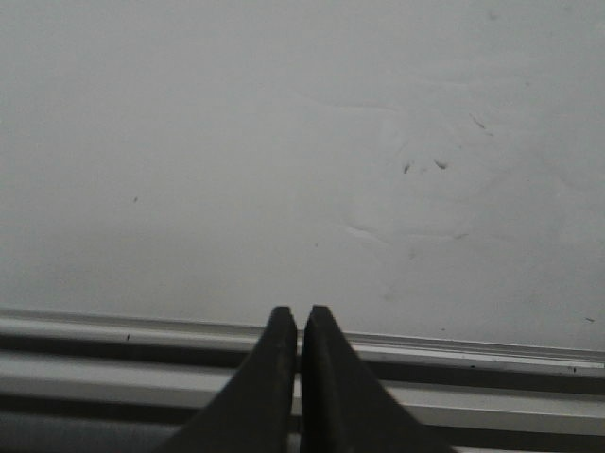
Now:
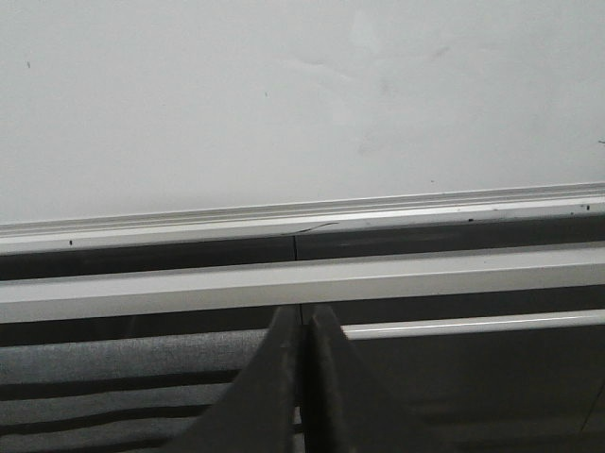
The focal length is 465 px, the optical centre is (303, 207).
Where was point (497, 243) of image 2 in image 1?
[494, 386]
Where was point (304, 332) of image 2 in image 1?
on the gripper
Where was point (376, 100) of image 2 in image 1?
[404, 262]
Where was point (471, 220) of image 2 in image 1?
[473, 366]
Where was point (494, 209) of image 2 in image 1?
[494, 360]
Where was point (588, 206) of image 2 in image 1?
[574, 368]
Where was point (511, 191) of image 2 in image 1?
[510, 347]
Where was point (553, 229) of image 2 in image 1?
[544, 383]
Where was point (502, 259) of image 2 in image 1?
[497, 401]
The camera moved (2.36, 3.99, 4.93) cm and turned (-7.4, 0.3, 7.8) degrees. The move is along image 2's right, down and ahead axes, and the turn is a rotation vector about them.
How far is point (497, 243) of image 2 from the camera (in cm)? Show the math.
Match in image 1: (494, 386)
Lens distortion: small
With the camera's turn undone = (494, 386) rotated by (7.4, -0.3, -7.8) degrees = (502, 294)
Parallax in y = 294 - 243 = 51 px
Pixels from centre = 294 - 207 = 87 px
Depth = (focal length × move down - pixels from centre × move ahead) / parallax = (465 × 3.99 - 87 × 4.93) / 51 = (1855.35 - 428.91) / 51 = 1426.44 / 51 = 28.0 cm
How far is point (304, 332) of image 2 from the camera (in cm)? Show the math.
Match in image 1: it moves with the camera, so can't triangulate
Depth by eye ≈ 9.8 cm
